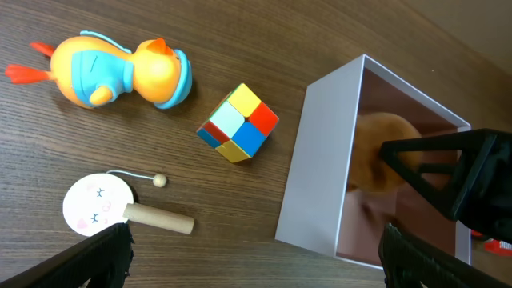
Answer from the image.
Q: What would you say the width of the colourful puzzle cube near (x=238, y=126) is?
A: 5.0 cm
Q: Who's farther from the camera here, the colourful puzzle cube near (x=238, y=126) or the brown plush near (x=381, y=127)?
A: the brown plush
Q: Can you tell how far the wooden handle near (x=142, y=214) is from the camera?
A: 21.6 cm
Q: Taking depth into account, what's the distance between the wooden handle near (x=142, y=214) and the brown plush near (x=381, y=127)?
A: 24.5 cm
